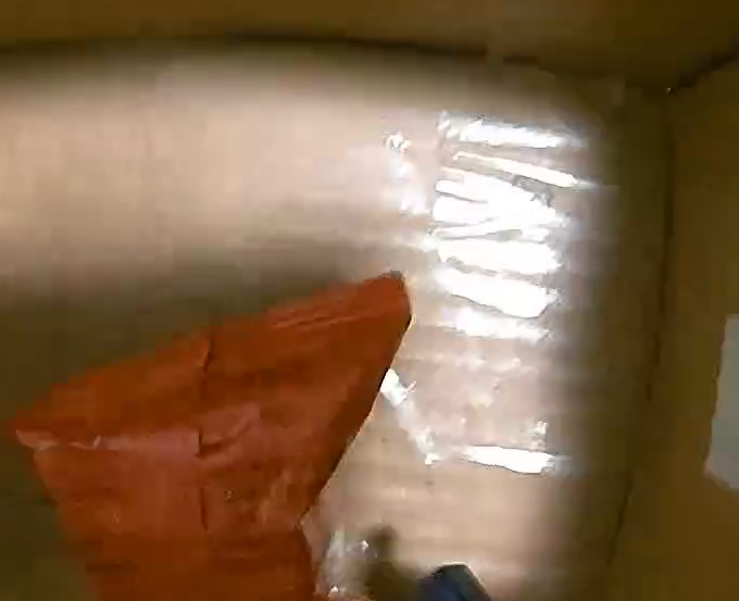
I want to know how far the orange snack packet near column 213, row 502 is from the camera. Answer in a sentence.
The distance between the lens and the orange snack packet near column 213, row 502 is 10.6 centimetres.
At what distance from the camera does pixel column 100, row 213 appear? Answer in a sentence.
The range from the camera to pixel column 100, row 213 is 15.5 centimetres.
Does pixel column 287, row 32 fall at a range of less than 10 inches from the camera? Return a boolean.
True
